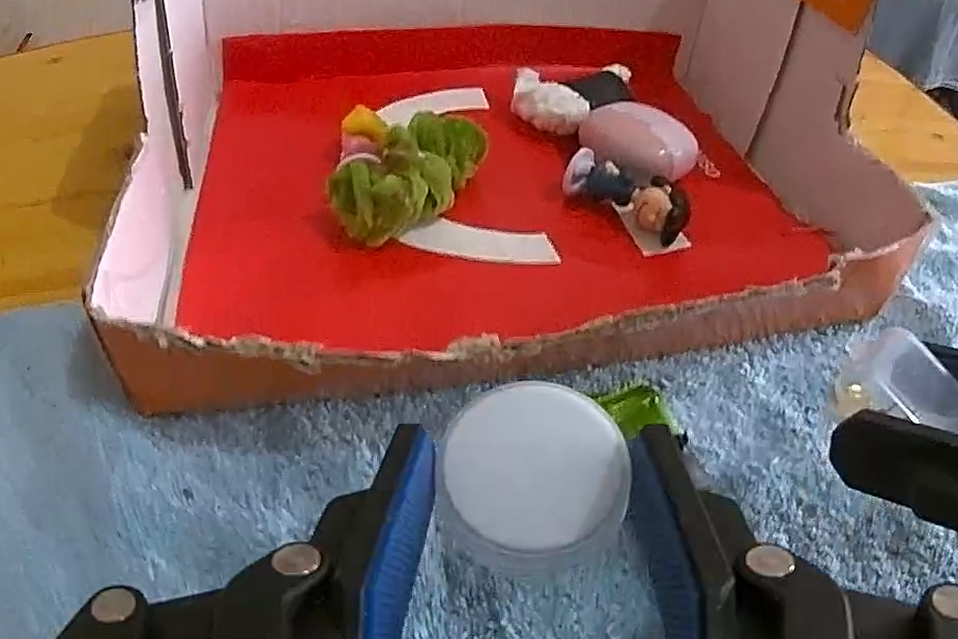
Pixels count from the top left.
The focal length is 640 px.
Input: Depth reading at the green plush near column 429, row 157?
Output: 226 mm
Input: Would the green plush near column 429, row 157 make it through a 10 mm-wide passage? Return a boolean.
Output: false
